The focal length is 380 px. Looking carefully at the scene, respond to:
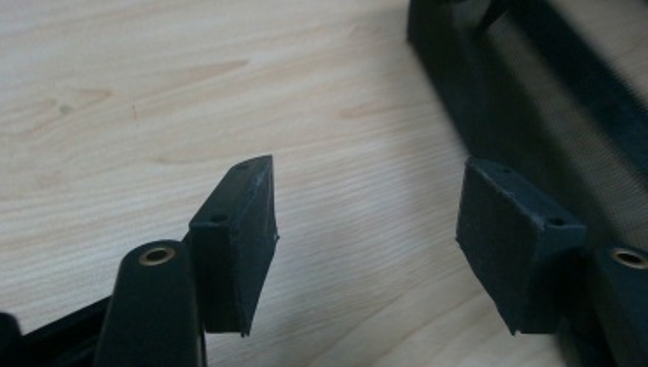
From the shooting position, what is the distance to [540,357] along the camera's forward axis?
140 millimetres

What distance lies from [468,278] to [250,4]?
202 mm

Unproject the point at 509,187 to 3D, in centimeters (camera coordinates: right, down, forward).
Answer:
(4.1, 0.1, 8.4)

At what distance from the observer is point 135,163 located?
0.174 m

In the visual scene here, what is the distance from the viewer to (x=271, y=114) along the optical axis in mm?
192

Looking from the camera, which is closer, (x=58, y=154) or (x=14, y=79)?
(x=58, y=154)

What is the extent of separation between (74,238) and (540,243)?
16.5cm

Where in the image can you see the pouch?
(575,96)

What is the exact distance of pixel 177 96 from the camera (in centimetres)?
19.5

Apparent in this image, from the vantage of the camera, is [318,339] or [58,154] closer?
[318,339]

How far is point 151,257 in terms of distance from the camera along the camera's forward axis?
0.071 metres

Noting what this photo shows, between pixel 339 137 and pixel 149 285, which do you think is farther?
pixel 339 137

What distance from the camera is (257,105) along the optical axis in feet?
0.638

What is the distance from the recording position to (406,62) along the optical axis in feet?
0.712

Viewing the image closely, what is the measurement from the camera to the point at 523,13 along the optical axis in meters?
0.108

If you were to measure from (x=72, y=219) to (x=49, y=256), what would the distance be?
0.053 feet

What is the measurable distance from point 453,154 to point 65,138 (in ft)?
0.606

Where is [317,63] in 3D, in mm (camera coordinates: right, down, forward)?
(-4, -67, 212)
